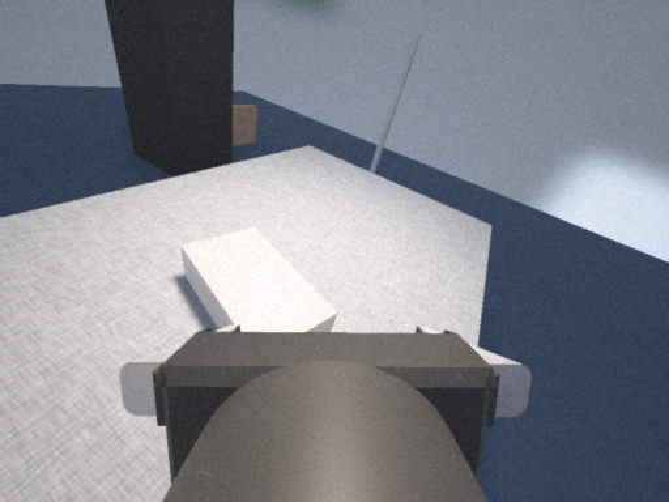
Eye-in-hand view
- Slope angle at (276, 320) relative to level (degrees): 0 degrees
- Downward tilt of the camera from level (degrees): 36 degrees
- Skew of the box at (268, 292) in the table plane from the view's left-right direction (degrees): 47 degrees
